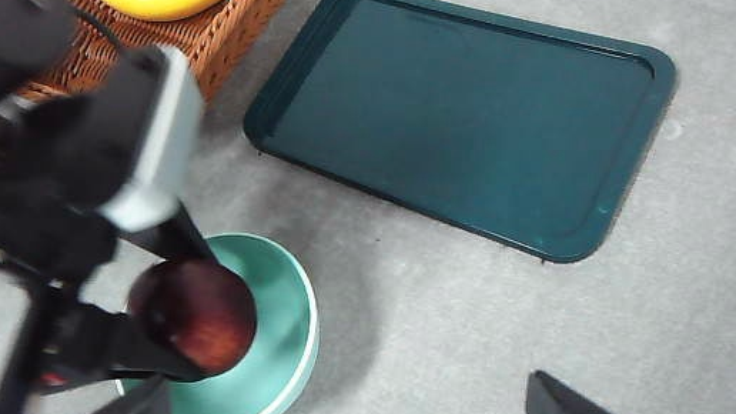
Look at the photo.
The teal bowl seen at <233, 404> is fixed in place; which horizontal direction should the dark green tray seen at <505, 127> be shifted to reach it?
left
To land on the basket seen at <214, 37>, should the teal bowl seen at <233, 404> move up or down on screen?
up
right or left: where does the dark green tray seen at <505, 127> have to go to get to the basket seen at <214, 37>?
left
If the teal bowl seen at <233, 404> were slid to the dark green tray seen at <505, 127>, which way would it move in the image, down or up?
up
